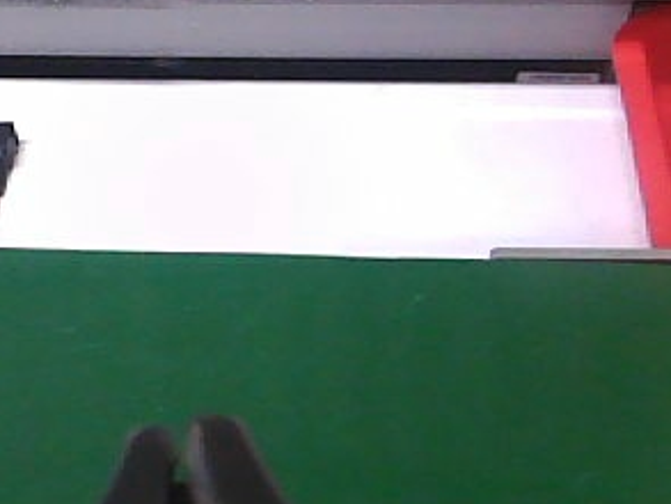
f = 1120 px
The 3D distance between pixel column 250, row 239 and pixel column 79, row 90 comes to 5.5 in.
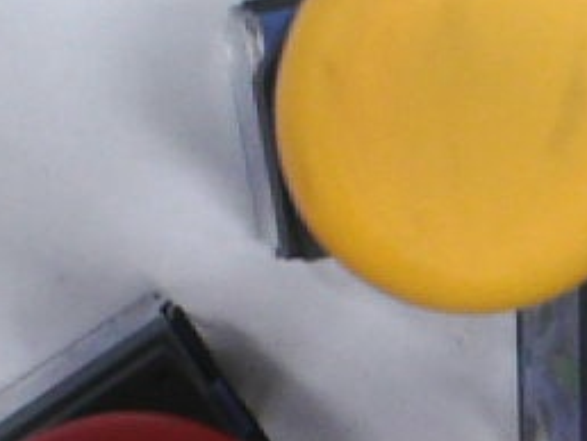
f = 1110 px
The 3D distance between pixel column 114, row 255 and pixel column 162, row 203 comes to 0.4 in.
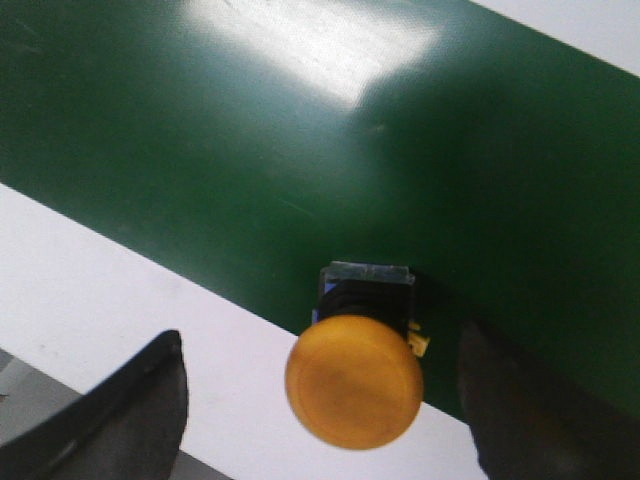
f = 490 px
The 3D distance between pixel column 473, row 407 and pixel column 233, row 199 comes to 5.2 in.
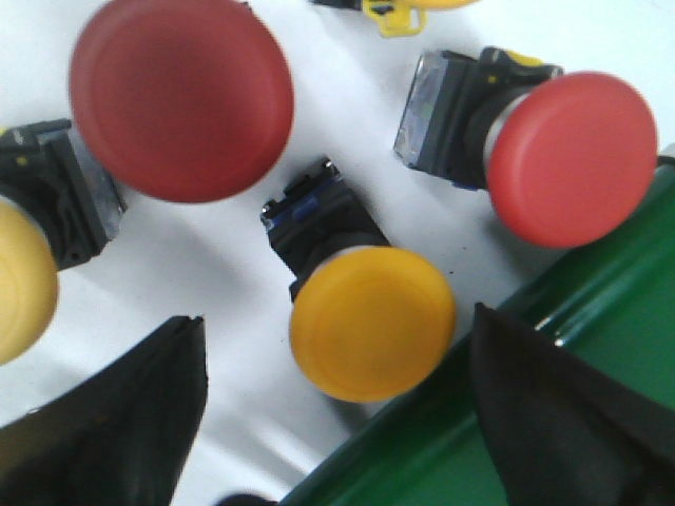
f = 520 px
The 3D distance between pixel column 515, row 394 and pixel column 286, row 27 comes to 4.8 in.
